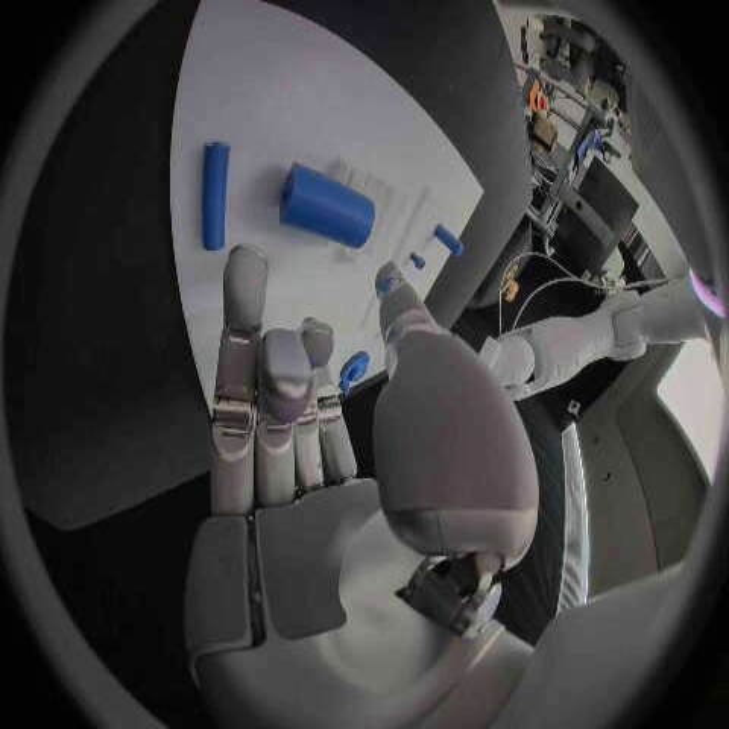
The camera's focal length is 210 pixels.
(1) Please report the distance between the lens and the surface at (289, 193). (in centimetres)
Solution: about 10 centimetres
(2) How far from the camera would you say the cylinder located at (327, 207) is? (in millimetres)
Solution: about 105 millimetres
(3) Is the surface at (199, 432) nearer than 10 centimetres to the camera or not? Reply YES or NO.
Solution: NO
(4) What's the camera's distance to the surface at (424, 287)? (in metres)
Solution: about 0.35 metres
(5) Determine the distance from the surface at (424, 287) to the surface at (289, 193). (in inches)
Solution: about 12 inches
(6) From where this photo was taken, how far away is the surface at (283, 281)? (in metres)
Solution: about 0.16 metres
